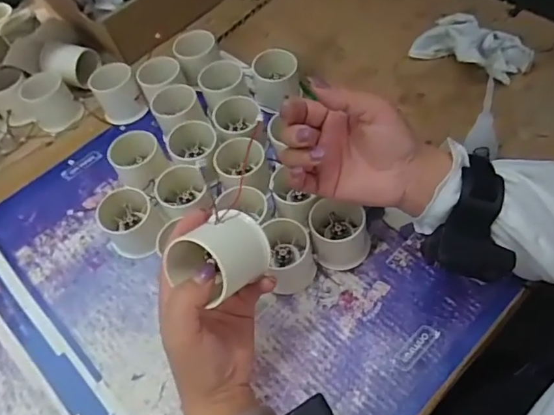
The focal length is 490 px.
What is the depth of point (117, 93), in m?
0.564
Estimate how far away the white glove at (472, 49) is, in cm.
57.8
